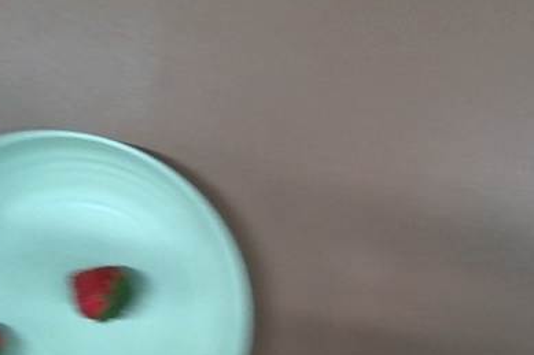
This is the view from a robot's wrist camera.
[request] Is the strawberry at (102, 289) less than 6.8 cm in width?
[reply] Yes
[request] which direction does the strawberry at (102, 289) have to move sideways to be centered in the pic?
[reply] Right
